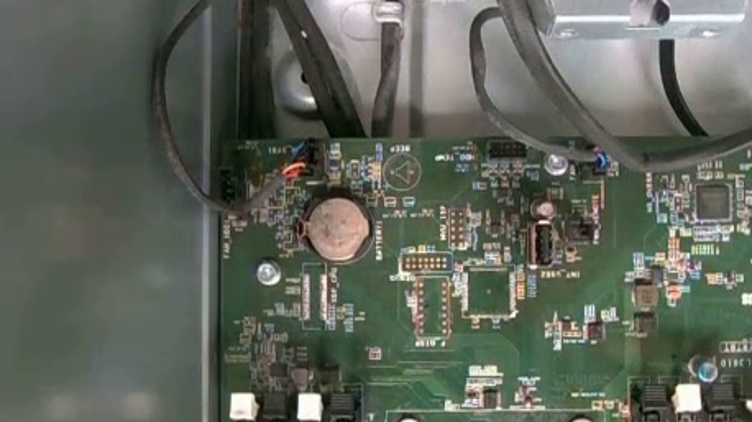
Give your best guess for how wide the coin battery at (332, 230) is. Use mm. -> 22 mm.
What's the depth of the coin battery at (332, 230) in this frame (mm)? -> 209 mm.
